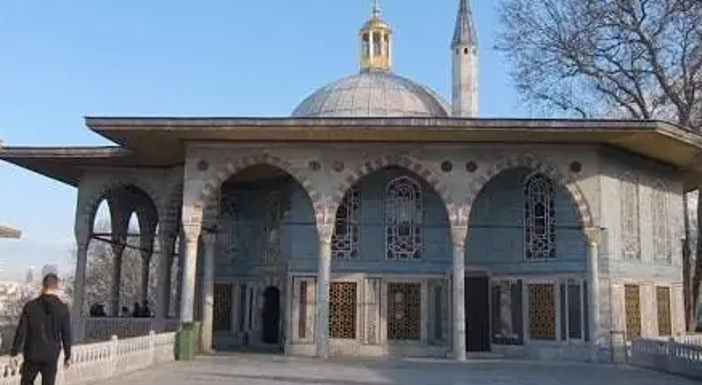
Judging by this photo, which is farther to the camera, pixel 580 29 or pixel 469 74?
pixel 469 74

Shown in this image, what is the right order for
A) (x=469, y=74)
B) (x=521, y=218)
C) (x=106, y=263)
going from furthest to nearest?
(x=106, y=263)
(x=469, y=74)
(x=521, y=218)

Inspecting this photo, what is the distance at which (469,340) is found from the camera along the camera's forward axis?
63.7ft

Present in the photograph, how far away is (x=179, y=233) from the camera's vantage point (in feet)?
71.0

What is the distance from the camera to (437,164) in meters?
18.3

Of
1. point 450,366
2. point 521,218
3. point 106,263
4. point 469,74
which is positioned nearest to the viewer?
point 450,366

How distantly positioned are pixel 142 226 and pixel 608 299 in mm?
13590

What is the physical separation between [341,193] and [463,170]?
2.69 meters

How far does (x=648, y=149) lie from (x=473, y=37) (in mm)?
11662

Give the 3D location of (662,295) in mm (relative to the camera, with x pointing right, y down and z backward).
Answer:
(7137, 2360, -19473)

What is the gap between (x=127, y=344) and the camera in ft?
45.8

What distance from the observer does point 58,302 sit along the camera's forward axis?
270 inches

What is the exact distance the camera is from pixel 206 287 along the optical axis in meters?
20.3

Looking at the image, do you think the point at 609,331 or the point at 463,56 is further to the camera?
the point at 463,56

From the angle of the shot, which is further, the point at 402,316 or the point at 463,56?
the point at 463,56

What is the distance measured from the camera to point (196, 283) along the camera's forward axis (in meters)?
22.1

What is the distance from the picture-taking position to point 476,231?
765 inches

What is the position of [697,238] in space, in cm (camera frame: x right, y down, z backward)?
(1025, 134, -2503)

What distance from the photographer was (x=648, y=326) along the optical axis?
733 inches

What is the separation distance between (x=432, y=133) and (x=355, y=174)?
2027mm

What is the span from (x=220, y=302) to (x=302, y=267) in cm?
364

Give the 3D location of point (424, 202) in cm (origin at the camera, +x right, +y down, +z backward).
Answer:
(171, 23, -1951)

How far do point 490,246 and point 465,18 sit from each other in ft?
42.2
